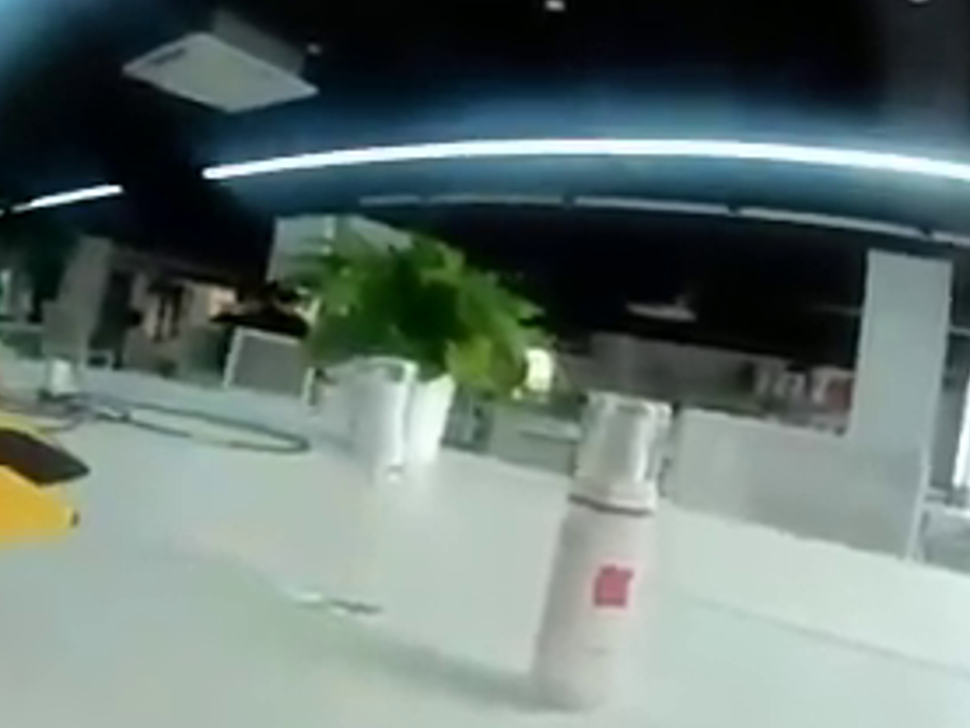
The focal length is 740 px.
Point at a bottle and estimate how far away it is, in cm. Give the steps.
Pixel: (604, 551)
Opposite edges: (558, 544), (647, 561)
Size in pixels = √((647 - 558)² + (561 - 544)²) = 91 px
Actual size ≈ 3.5 cm
Depth = focal length · actual size / size in pixels = 740 · 3.5 / 91 = 28.5 cm
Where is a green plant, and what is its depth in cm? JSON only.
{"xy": [407, 302], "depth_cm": 92.1}
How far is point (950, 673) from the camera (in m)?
0.37
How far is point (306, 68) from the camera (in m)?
3.63
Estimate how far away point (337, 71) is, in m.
3.65
